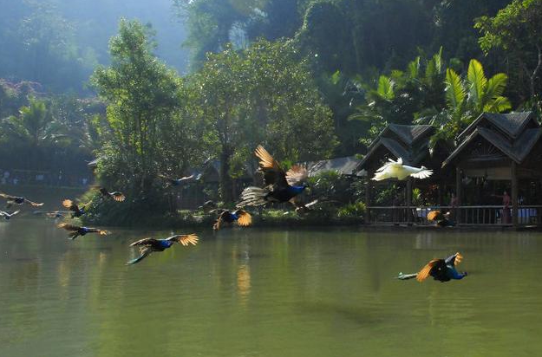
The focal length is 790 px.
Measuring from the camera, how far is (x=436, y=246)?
22.6 metres

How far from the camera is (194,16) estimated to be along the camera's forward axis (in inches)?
3027

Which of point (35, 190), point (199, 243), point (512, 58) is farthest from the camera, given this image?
point (35, 190)

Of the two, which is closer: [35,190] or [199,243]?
[199,243]

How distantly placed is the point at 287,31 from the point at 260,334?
184ft

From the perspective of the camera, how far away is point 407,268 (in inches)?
681

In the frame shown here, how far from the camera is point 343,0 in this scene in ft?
178

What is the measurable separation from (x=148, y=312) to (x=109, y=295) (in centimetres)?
205

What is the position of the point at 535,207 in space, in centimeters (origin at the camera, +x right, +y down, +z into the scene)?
(1019, 112, 3022)

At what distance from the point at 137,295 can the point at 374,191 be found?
2533 cm

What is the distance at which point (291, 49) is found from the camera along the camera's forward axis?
1585 inches

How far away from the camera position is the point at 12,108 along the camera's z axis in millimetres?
74498

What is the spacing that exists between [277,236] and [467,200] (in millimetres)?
10465

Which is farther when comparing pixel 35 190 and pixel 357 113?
pixel 35 190

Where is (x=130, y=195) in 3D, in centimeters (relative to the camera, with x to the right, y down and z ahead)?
(-720, 87, 4024)

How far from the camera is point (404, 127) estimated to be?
33.3 m

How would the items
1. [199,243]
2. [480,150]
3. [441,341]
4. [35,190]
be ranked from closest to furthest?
[441,341]
[199,243]
[480,150]
[35,190]

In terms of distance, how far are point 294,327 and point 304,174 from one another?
2.95 meters

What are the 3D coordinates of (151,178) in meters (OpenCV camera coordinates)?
(-6.30, -0.02, 41.36)

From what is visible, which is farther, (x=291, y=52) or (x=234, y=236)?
(x=291, y=52)

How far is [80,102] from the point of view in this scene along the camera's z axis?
244 ft

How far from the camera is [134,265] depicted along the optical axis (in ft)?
62.3

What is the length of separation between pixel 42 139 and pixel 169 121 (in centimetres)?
2532
